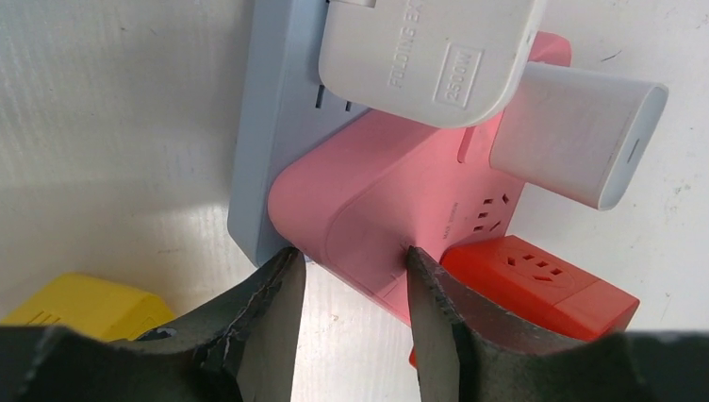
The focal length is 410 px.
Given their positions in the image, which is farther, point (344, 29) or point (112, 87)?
point (112, 87)

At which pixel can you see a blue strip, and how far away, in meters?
[274,117], 0.136 meters

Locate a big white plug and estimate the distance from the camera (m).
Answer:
(435,41), 0.110 m

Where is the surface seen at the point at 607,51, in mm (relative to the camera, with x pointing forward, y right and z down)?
(224, 133, -79)

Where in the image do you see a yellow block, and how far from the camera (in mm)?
[86, 306], 144 mm

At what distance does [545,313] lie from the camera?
152 mm

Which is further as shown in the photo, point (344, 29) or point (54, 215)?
point (54, 215)

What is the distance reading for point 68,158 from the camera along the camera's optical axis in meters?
0.163

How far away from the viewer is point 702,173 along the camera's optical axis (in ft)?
0.971

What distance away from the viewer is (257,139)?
14.3 centimetres

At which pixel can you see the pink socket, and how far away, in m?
(378, 192), 0.138 m

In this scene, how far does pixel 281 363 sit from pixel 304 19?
0.096 m

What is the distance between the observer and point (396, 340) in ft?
0.839

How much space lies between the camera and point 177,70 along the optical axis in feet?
0.538

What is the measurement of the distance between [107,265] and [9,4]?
3.97 inches

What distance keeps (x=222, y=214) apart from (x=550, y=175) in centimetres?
13.6

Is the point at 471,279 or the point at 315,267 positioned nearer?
the point at 471,279

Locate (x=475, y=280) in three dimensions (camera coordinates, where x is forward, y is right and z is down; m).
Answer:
(0.170, 0.048, 0.032)

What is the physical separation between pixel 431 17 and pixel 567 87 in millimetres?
64

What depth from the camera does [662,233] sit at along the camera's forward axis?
0.307 meters

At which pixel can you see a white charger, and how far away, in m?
(576,136), 0.143 m

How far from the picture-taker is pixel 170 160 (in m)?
0.176
